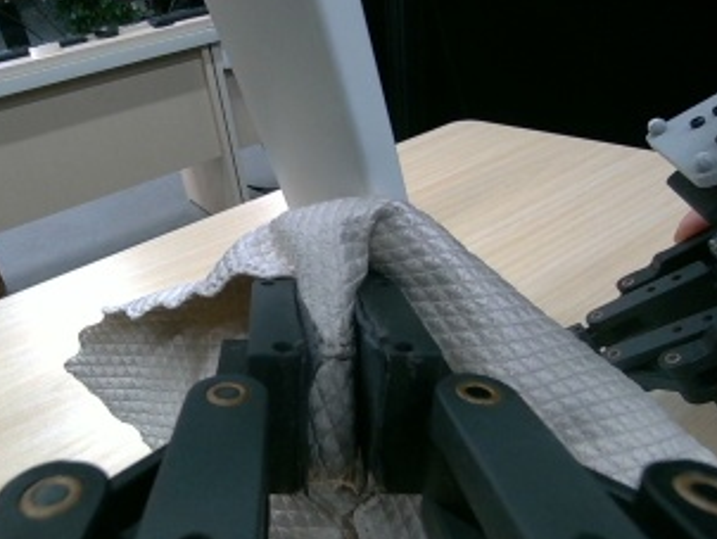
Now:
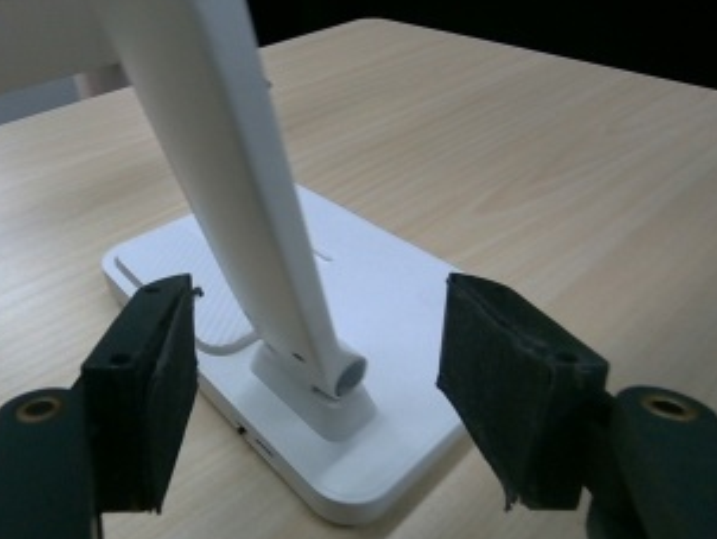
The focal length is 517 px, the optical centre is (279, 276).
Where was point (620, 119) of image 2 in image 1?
out of view
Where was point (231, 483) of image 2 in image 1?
out of view
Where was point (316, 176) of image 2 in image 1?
hidden
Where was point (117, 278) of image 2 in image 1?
hidden
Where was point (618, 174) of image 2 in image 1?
out of view
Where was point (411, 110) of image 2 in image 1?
[516, 216]
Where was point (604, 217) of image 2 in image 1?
out of view
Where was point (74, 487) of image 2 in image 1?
on the gripper
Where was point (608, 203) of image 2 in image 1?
out of view
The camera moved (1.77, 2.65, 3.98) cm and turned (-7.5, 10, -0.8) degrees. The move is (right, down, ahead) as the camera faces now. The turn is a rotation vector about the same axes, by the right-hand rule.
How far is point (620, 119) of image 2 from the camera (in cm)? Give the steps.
In image 1: out of view, so can't triangulate
Estimated depth ≈ 37.2 cm
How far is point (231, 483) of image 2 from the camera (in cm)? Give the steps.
In image 1: out of view, so can't triangulate
Estimated depth ≈ 17.5 cm
